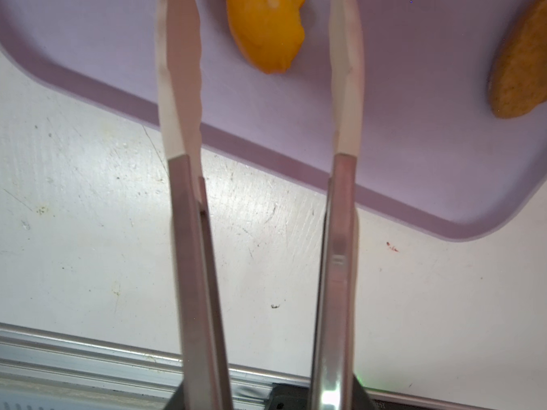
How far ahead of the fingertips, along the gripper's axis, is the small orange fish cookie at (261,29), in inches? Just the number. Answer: 3.3
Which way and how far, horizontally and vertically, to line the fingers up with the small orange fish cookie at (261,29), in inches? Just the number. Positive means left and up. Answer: (0.2, 4.1)
